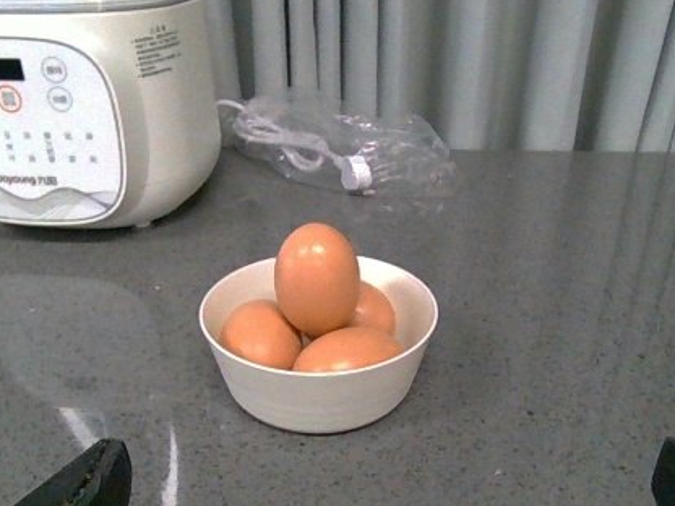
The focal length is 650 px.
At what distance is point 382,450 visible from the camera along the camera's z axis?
294 millimetres

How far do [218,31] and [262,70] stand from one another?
0.059 m

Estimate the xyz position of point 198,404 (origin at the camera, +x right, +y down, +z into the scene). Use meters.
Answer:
(-0.071, 0.078, 0.323)

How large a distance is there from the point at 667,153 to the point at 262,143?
1.454 ft

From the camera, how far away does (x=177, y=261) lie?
47.5cm

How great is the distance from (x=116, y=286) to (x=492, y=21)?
47.0cm

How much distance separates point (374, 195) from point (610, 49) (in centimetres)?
32.4

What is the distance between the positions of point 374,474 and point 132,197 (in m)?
0.297

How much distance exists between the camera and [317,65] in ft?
2.299

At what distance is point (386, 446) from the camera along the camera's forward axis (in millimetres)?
296

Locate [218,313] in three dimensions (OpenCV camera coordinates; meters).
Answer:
(-0.062, 0.032, 0.332)

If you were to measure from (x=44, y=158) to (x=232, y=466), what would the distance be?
290mm

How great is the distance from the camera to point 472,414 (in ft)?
1.042

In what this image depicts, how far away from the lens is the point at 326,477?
0.278m

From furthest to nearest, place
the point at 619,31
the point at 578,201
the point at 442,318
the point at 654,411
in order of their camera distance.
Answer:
the point at 619,31
the point at 578,201
the point at 442,318
the point at 654,411

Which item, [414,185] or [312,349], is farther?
[414,185]

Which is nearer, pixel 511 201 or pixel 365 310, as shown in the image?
pixel 365 310

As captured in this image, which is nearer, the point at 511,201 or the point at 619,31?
the point at 511,201

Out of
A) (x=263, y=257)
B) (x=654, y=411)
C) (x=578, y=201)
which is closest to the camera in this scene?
(x=654, y=411)

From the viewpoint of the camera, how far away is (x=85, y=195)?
47.2cm

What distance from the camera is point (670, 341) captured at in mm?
378

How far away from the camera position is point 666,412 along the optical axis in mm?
319

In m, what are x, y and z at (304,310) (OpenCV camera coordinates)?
(-0.016, 0.028, 0.306)
